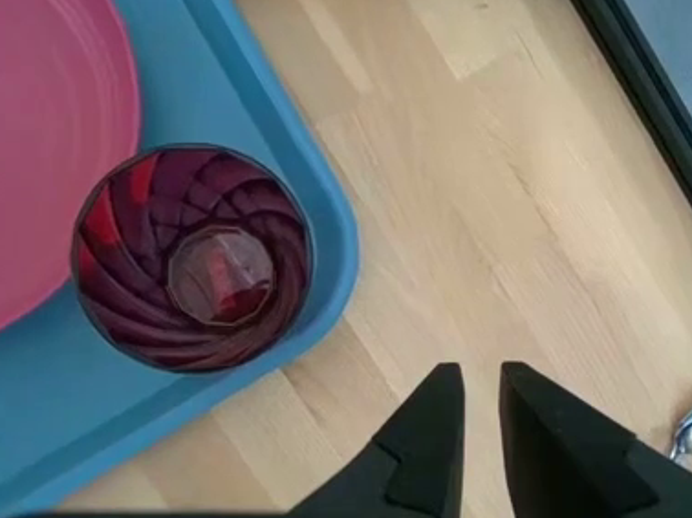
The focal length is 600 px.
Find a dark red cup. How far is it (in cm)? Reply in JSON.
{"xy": [193, 262], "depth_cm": 32.9}
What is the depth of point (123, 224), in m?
0.253
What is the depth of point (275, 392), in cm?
34.4
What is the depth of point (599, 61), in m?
0.396
